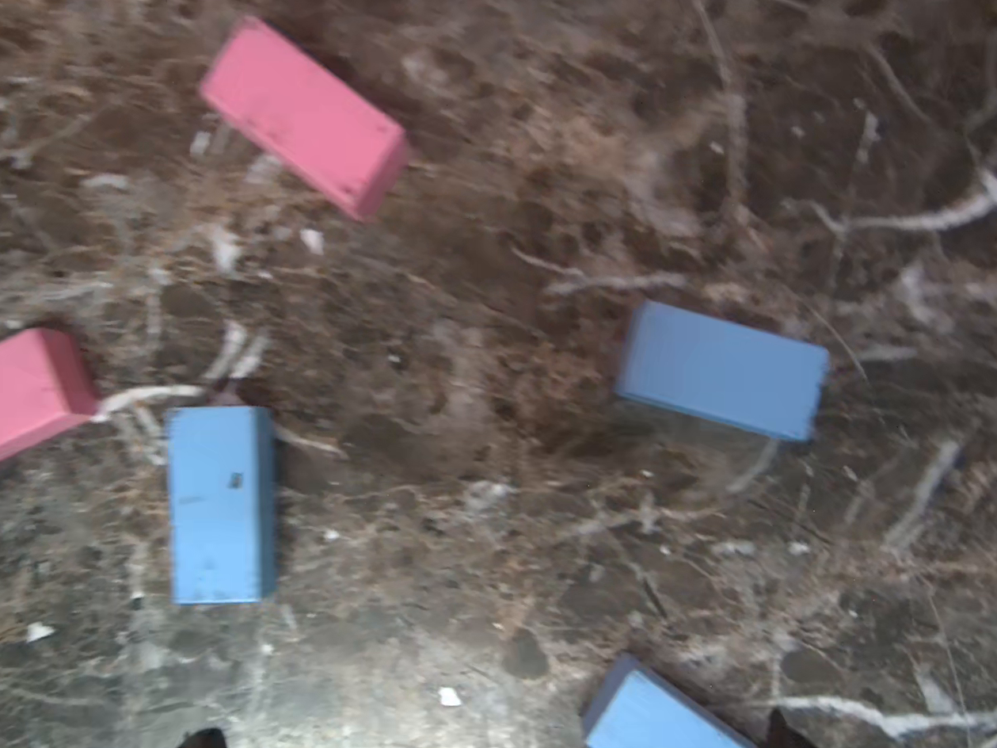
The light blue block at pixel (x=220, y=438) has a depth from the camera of 6.8 in.
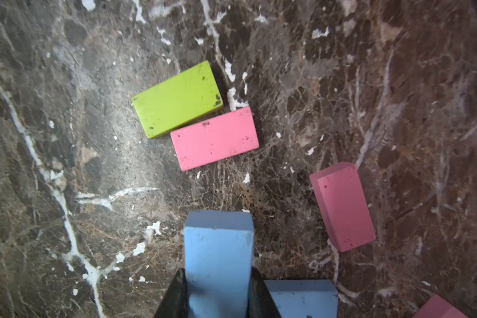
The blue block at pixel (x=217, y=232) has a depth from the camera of 3.0 in.
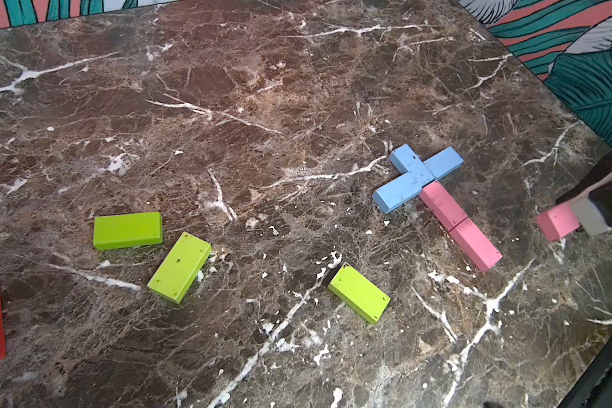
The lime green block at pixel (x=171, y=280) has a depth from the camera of 11.6 in.
